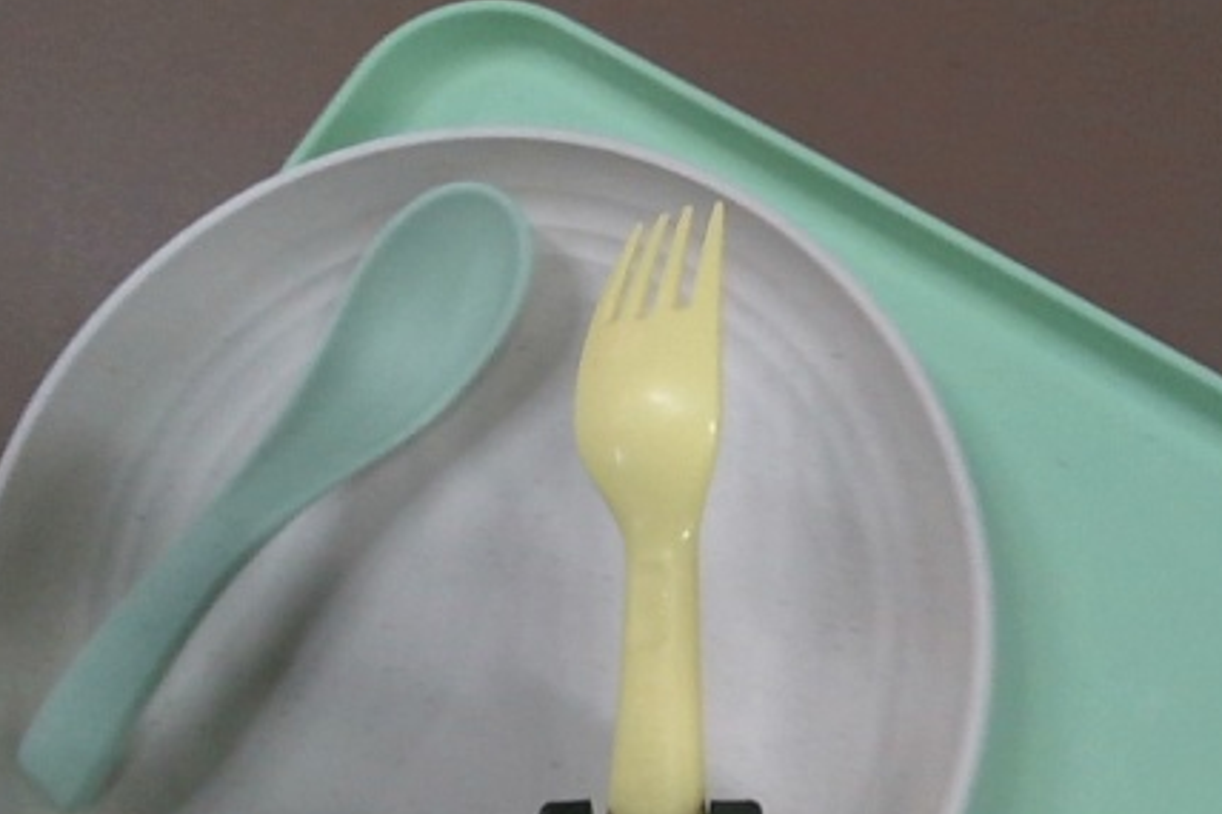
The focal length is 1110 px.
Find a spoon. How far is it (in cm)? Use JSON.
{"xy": [435, 298], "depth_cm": 22.7}
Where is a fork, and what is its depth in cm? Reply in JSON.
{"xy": [649, 372], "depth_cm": 17.5}
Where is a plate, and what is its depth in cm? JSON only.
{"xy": [395, 684], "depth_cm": 22.7}
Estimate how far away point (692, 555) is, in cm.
16.8
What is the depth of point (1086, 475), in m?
0.230
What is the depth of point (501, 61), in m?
0.256
